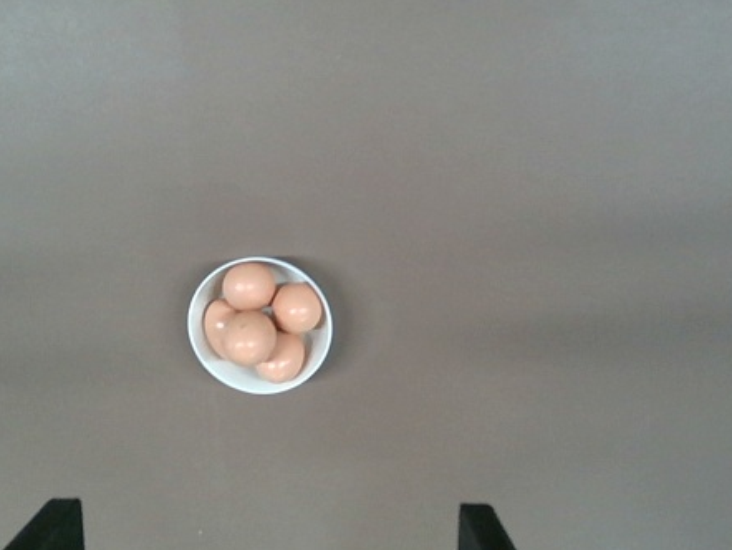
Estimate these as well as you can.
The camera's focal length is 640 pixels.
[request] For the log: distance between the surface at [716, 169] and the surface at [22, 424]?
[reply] 663 millimeters
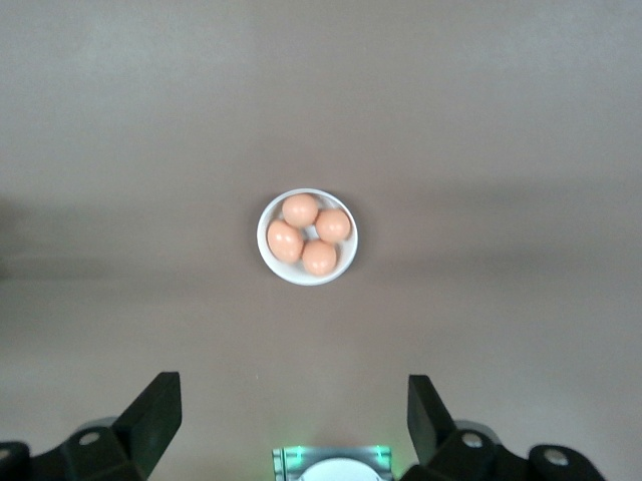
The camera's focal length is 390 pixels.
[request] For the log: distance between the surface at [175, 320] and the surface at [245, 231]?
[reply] 174 millimeters
